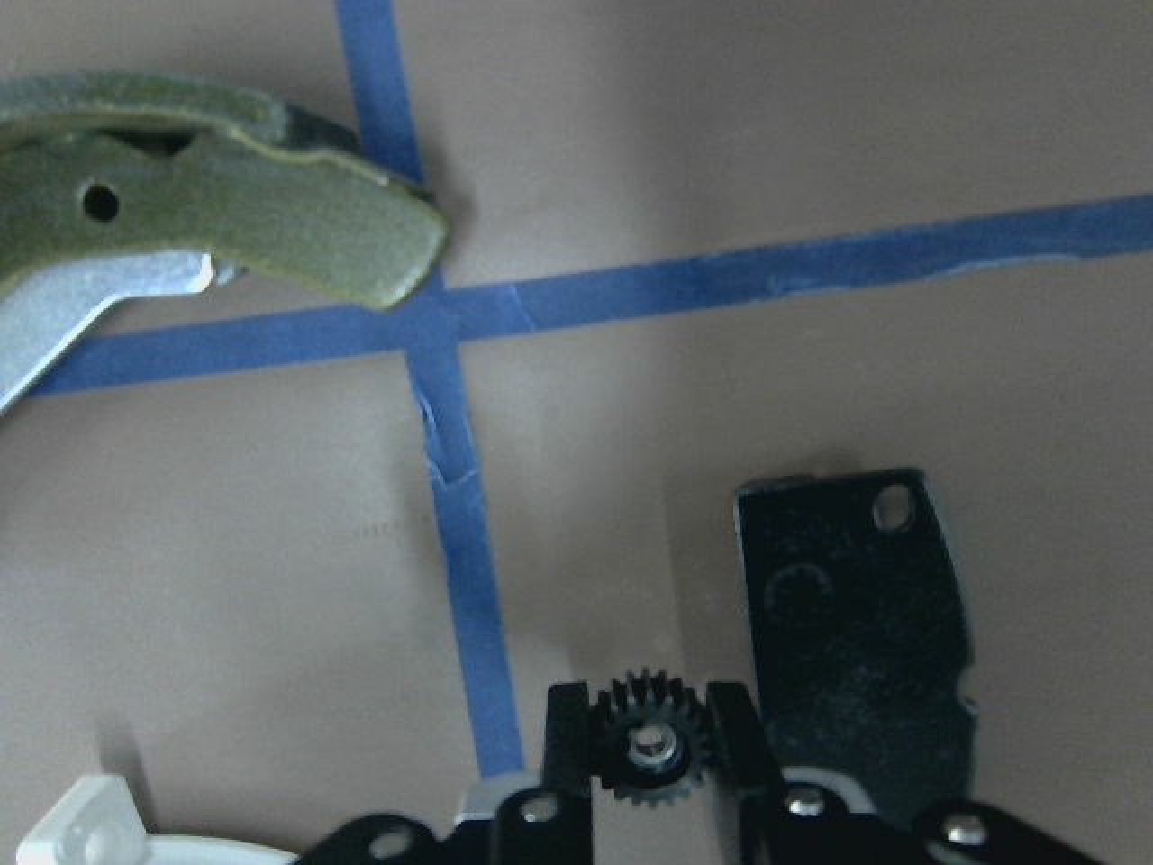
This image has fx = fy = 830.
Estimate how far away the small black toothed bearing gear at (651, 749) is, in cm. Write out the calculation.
Actual span ≈ 2.2 cm
Opposite edges: (646, 671), (656, 802)
Apparent span = √((656 − 646)² + (802 − 671)²) = 131 px
Distance from the camera = focal length × actual span / apparent span = 830 × 2.2 / 131 = 13.9 cm
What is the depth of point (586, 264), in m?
0.160
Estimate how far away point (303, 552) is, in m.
0.174
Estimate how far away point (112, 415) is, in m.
0.169
